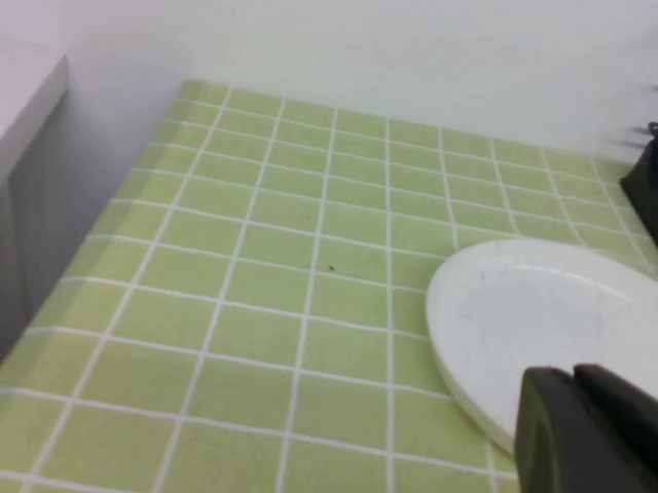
point (111, 52) range from camera:
52.5 cm.
point (27, 283) range from camera:
68.4 cm.
depth to point (131, 21):
50.9 cm.
point (267, 375) depth estimate:
30.2 cm.
